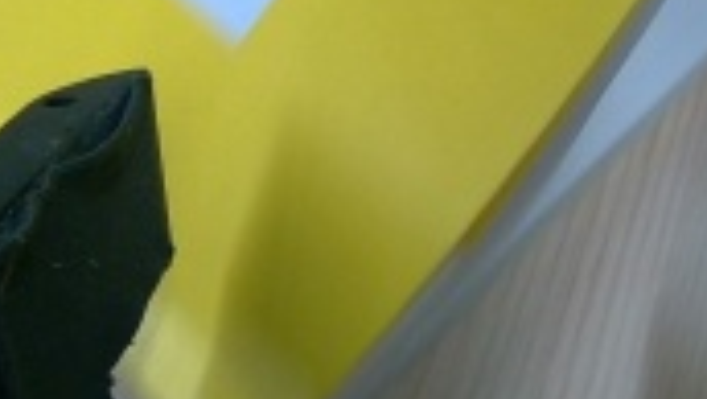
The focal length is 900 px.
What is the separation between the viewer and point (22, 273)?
0.228ft

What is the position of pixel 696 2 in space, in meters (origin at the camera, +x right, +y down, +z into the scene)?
(0.058, -0.033, 0.144)

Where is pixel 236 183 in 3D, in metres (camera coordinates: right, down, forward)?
(-0.013, -0.002, 0.107)

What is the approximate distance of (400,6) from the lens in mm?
97

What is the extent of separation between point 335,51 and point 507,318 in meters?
0.048

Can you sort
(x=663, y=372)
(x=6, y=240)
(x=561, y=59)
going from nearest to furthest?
(x=6, y=240) < (x=561, y=59) < (x=663, y=372)

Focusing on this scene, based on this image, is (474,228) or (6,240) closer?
(6,240)

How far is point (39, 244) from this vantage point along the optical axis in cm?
7.2

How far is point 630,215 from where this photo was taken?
0.130 meters

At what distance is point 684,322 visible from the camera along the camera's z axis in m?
0.122

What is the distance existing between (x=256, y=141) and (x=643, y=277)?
5.9 cm

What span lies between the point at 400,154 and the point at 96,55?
0.154 feet

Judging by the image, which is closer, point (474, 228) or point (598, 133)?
point (474, 228)

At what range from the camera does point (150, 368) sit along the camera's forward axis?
0.110m

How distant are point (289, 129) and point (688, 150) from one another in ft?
0.216

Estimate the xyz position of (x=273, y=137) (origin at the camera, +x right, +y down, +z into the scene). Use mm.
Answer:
(-9, -7, 105)

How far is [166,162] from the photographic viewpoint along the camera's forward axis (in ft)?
0.365

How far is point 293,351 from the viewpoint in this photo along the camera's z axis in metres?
0.102

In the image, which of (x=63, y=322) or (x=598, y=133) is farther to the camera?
(x=598, y=133)

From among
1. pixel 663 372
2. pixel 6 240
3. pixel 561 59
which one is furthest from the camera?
pixel 663 372

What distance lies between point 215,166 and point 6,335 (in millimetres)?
44

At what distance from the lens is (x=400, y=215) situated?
97 millimetres

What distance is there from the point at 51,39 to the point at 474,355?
72 millimetres
